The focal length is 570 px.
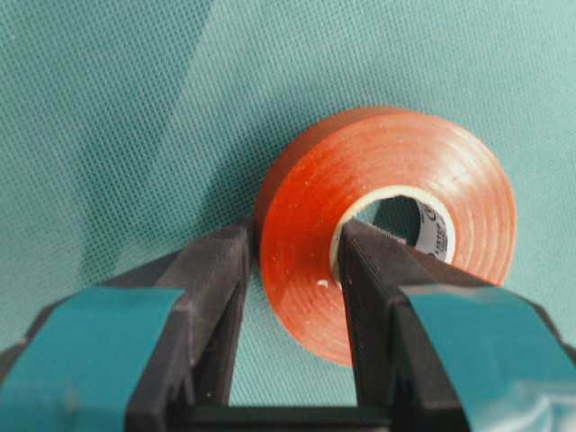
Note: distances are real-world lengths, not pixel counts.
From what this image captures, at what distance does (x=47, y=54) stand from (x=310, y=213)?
0.077 meters

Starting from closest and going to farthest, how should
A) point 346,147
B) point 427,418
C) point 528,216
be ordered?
point 427,418
point 346,147
point 528,216

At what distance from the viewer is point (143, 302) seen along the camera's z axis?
93 millimetres

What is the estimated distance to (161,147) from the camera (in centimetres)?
15.5

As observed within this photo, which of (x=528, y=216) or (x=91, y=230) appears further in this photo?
(x=528, y=216)

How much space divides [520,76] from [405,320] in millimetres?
118

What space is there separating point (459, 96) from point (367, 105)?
29mm

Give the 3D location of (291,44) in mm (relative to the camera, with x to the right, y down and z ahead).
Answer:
(3, -45, 155)

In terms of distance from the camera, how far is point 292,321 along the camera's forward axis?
15.2 cm

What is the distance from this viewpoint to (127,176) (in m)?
0.156

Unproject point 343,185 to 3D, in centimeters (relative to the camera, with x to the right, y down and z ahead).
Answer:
(1.6, -0.7, 14.2)

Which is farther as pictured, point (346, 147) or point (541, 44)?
point (541, 44)

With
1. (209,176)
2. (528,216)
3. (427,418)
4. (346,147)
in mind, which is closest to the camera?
(427,418)

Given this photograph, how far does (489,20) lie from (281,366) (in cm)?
12.3

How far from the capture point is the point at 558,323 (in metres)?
0.204

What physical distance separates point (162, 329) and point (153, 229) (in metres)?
0.081

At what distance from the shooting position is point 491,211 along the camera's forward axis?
0.493 feet

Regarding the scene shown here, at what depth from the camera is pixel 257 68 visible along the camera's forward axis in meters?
0.155

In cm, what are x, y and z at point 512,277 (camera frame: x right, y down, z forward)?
(7.9, 2.2, 19.4)

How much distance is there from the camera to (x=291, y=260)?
0.481 feet

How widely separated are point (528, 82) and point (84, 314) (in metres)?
0.148

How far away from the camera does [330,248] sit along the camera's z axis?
0.482 feet

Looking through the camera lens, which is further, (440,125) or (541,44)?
(541,44)
